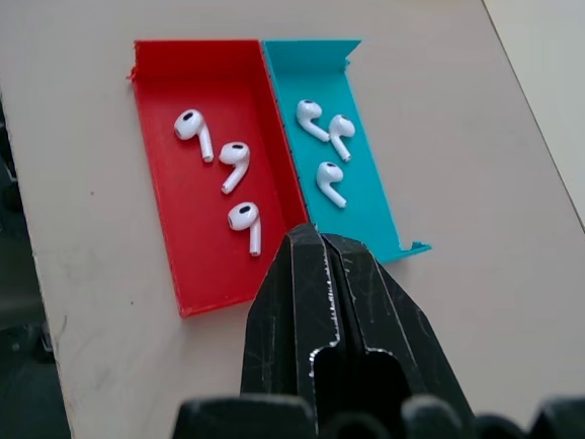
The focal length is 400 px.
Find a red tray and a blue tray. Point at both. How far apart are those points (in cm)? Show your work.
Red tray: pixel (218, 78), depth ≈ 25.5 cm
Blue tray: pixel (308, 68), depth ≈ 27.9 cm
Offset across the image ≈ 6.1 cm
Depth offset = 27.9 - 25.5 = 2.4 cm
Distance = sqrt(offset across the image^2 + depth offset^2) = sqrt(6.1^2 + 2.4^2) = 6.6 cm
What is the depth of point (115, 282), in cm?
21.2
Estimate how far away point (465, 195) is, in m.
0.307
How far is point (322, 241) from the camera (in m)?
0.080
